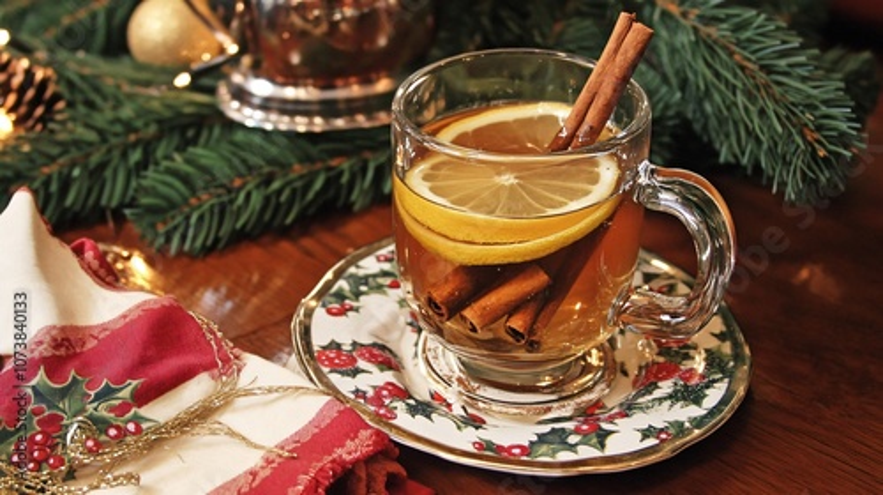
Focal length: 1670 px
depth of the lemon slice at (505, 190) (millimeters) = 510
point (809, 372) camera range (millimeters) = 566
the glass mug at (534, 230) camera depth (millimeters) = 510
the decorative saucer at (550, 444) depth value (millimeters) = 514
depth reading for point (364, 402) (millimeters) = 530
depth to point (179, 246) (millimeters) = 640
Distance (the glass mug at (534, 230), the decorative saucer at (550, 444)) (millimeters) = 66
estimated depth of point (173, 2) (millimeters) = 727
